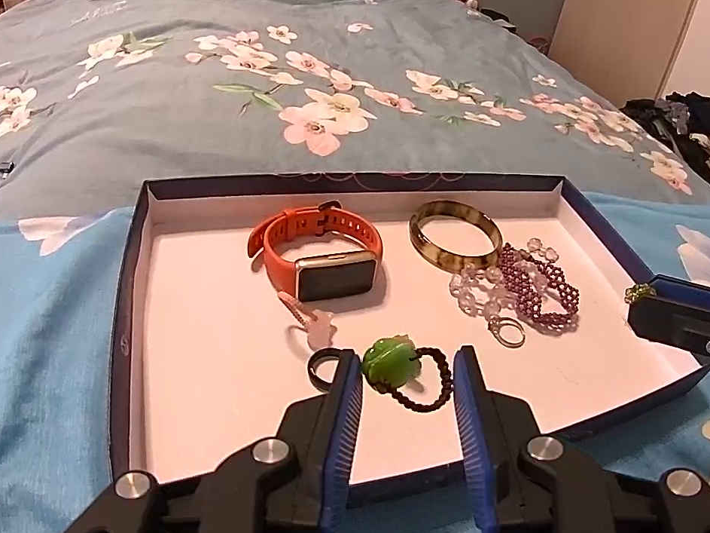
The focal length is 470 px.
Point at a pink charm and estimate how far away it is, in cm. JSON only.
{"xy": [318, 324], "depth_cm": 22.1}
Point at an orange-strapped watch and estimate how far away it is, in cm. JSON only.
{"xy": [343, 273], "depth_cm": 23.2}
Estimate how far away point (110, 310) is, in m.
0.20
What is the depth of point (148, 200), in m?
0.24
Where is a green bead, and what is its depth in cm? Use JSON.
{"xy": [389, 365], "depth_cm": 12.2}
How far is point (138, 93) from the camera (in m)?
0.46
